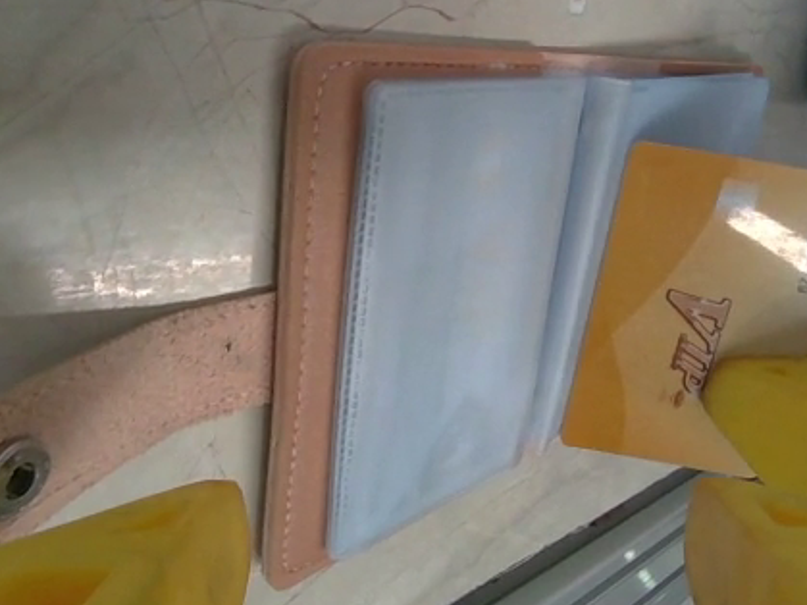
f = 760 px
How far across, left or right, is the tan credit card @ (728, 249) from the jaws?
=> Maybe 6.2 cm to the right.
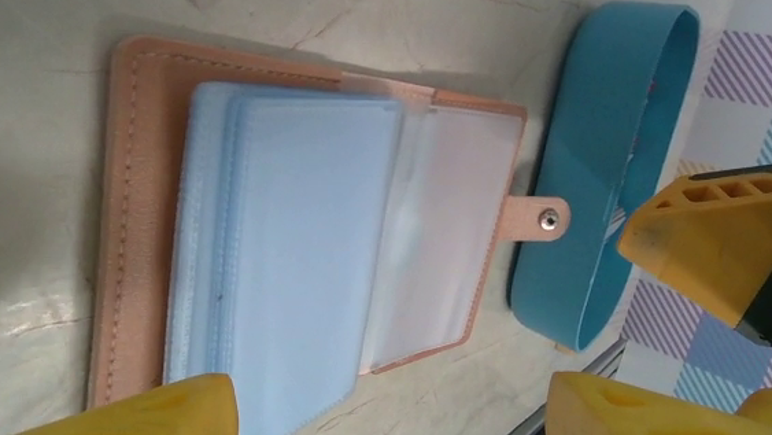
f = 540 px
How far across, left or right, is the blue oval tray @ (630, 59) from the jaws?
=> Maybe 11.1 cm to the right.
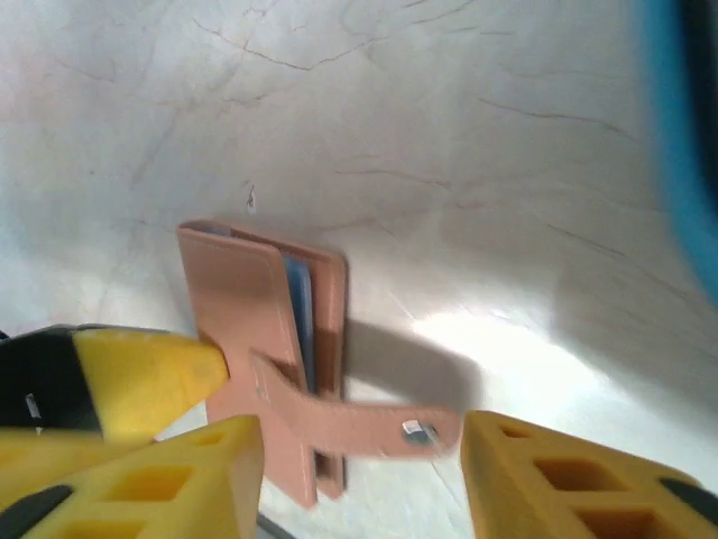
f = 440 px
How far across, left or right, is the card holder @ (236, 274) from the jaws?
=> Maybe 4.2 cm to the left.
